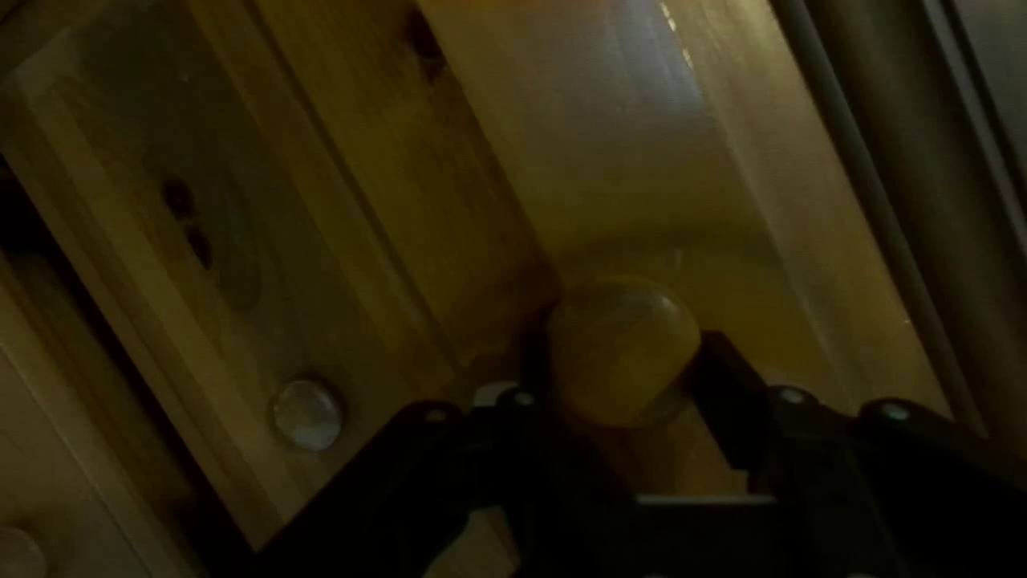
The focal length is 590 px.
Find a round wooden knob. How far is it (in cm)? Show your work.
Pixel: (622, 330)
Endpoints: (616, 277), (634, 425)
Size in the image = √((634 - 616)² + (425 - 277)²) = 149 px
Real size ≈ 4.2 cm
Distance = focal length · real size / size in the image = 590 · 4.2 / 149 = 16.6 cm
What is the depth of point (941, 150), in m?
0.25
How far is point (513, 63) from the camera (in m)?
0.17
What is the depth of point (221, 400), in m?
0.37
